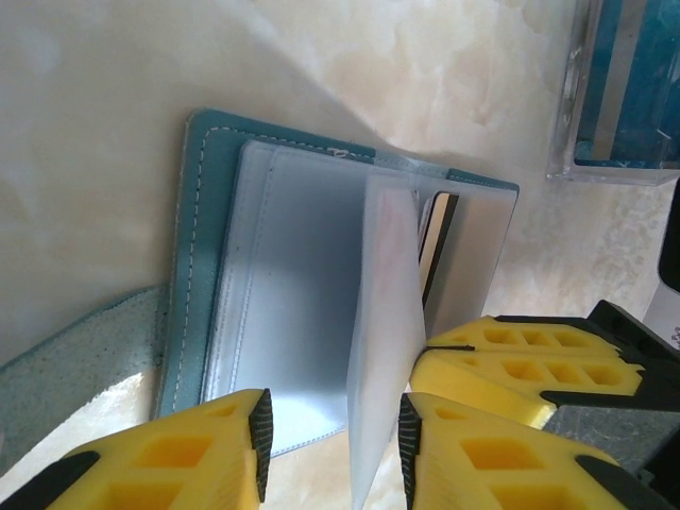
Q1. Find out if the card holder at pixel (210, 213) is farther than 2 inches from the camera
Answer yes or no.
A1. Yes

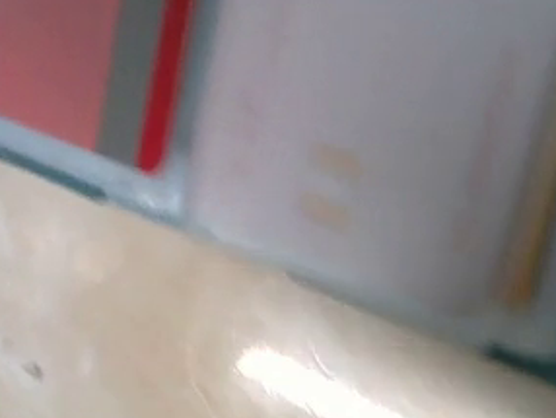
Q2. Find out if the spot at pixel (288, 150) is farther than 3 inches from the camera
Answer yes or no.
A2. Yes

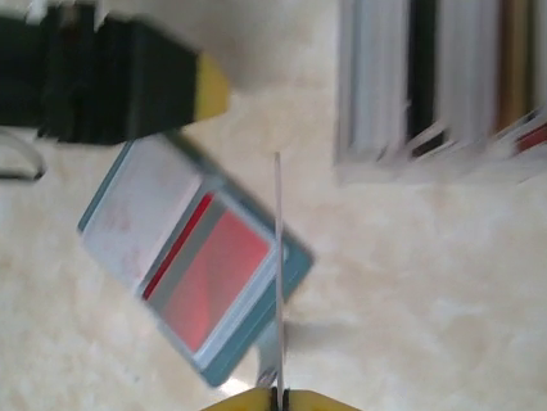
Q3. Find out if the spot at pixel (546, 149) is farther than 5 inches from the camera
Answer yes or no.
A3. Yes

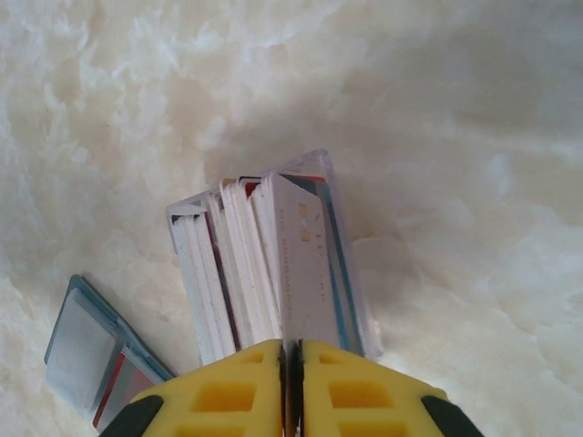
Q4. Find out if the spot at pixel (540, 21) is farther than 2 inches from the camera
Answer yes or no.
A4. Yes

